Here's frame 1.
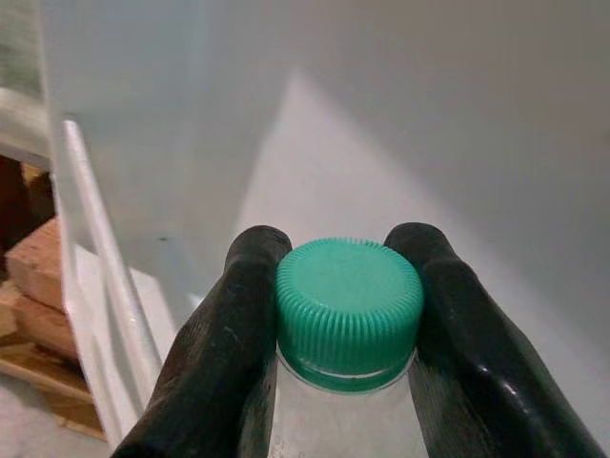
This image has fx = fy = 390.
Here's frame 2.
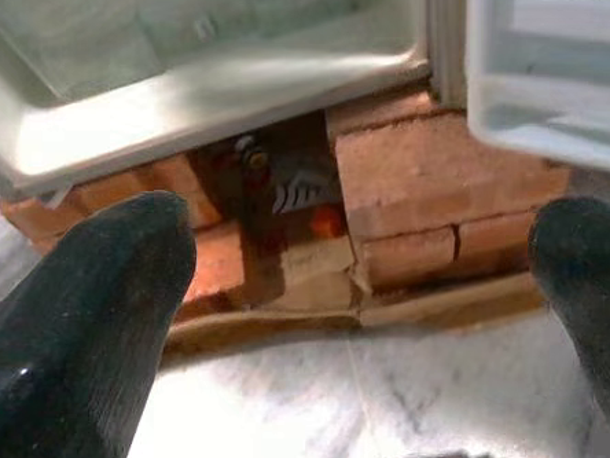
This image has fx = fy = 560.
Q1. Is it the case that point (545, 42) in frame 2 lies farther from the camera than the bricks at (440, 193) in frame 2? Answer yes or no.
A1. no

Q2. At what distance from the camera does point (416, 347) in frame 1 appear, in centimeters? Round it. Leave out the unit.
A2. 7

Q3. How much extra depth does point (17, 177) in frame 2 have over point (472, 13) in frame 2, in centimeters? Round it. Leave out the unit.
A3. 22

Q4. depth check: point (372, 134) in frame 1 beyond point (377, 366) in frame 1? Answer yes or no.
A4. yes

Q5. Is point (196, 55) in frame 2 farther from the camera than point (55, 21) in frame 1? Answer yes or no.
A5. yes

